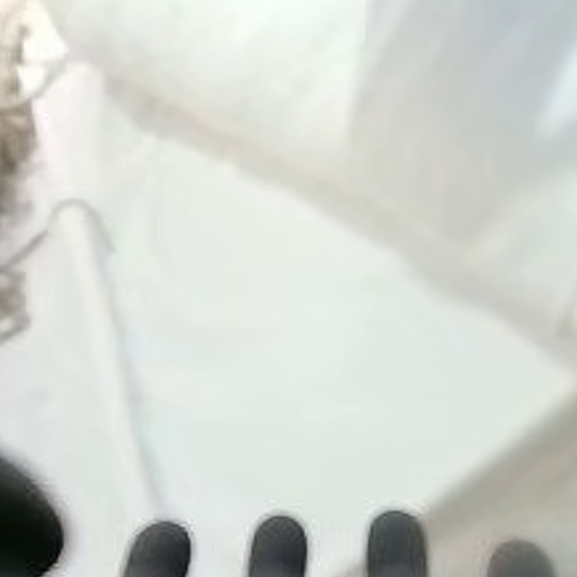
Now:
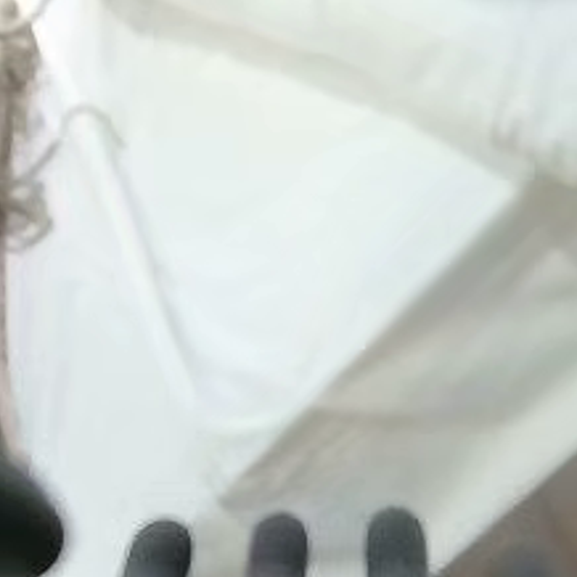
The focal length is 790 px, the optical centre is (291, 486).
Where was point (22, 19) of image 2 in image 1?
[23, 97]
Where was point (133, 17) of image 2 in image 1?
[136, 110]
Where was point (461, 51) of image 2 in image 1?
[531, 219]
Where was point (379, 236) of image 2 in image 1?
[406, 412]
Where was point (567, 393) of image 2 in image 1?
out of view
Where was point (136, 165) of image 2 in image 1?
[124, 273]
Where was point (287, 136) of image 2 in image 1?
[297, 269]
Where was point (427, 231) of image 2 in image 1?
[467, 417]
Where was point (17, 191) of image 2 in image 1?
out of view
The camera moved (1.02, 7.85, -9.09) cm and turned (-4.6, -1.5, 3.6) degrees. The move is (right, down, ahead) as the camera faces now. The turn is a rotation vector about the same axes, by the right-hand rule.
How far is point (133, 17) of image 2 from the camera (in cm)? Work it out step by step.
Match in image 1: (136, 110)
Lens distortion: small
Corrected for the turn = (136, 110) rotated by (4.6, 1.5, -3.6) degrees = (125, 42)
Disparity in y = 42 - 17 = 25 px
Pixels from centre = 42 - 486 = -444 px
Depth = (focal length · move down - pixels from centre · move ahead) / disparity = (790 · 7.85 - (-444) · (-9.09)) / 25 = (6201.5 - 4035.96) / 25 = 2165.54 / 25 = 86.6 cm
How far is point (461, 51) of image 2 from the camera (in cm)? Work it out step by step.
Match in image 1: (531, 219)
Lens distortion: small
Corrected for the turn = (531, 219) rotated by (4.6, 1.5, -3.6) degrees = (542, 128)
Disparity in x = 542 - 461 = 81 px
Pixels from centre = 542 - 291 = 251 px
Depth = (focal length · move right - pixels from centre · move ahead) / disparity = (790 · 1.02 - 251 · (-9.09)) / 81 = (805.8 - (-2281.59)) / 81 = 3087.39 / 81 = 38.1 cm
